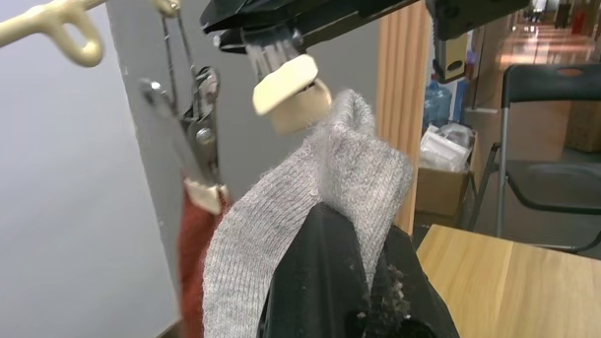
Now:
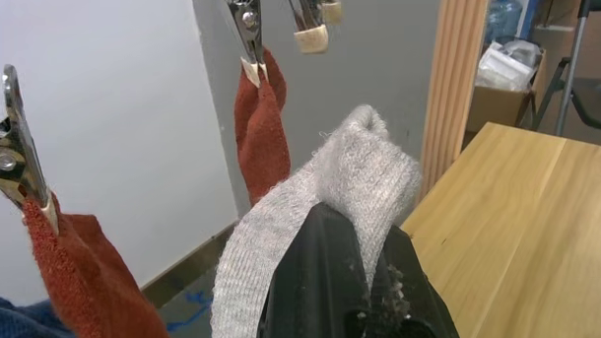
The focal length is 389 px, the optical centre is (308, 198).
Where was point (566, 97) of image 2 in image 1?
[501, 178]
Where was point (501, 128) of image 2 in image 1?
[448, 231]
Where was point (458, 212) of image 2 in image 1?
hidden
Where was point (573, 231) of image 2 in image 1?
out of view
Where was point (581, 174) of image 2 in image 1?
[535, 286]
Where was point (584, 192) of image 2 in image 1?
[542, 308]
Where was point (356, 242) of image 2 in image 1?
on the gripper
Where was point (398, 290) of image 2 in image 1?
on the gripper
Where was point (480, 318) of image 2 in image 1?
out of view
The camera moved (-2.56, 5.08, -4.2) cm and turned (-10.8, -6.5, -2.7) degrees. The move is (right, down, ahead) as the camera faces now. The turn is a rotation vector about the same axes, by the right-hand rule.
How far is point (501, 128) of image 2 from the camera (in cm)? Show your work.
In image 1: (448, 231)
Lens distortion: small
Without the rotation = (448, 231) rotated by (10.8, 6.5, 2.7) degrees = (500, 165)
Disparity in y = 165 - 128 = 37 px
Pixels from centre = 165 - 198 = -33 px
Depth = (focal length * move down - pixels from centre * move ahead) / disparity = (389 * 5.08 - (-33) * (-4.2)) / 37 = (1976.12 - 138.6) / 37 = 1837.52 / 37 = 49.7 cm
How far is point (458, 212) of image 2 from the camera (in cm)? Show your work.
In image 1: hidden, so can't triangulate
Depth ≈ 39.4 cm
